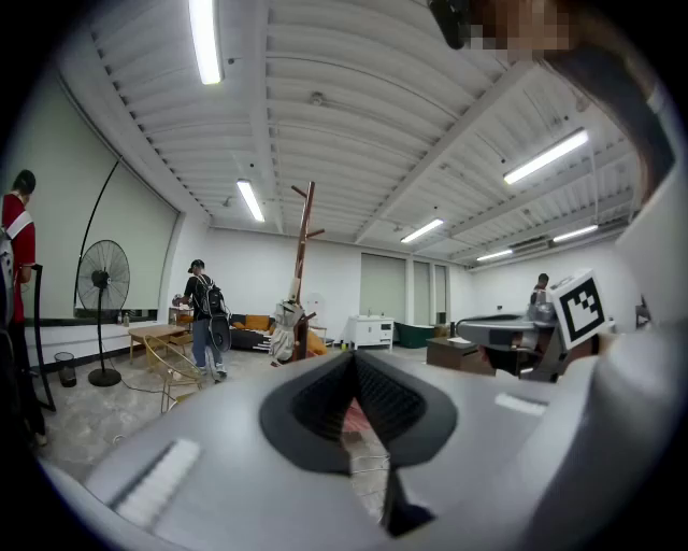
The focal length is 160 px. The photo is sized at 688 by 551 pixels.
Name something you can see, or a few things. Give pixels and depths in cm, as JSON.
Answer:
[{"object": "stand", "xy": [301, 250], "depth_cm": 68.4}]

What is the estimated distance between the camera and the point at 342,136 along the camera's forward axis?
145.3 centimetres

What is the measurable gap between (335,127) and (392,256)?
3.632m

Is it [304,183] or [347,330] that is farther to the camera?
[347,330]

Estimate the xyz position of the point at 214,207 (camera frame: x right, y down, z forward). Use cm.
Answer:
(-287.5, -142.9, 277.3)

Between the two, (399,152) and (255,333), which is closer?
(399,152)

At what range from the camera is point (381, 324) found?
3599 millimetres

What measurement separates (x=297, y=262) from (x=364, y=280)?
3573 millimetres

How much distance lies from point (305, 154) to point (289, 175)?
0.504 meters

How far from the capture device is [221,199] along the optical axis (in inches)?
100.45

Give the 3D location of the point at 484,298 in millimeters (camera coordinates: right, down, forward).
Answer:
(4508, 841, 4372)

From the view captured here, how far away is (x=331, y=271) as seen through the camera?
12.912 ft

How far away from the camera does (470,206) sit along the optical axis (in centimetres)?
234.2

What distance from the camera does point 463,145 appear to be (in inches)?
51.16

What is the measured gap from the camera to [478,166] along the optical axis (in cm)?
150.6

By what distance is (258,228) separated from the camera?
3.513m

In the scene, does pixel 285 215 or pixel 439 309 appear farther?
pixel 439 309

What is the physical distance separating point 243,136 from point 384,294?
14.019ft
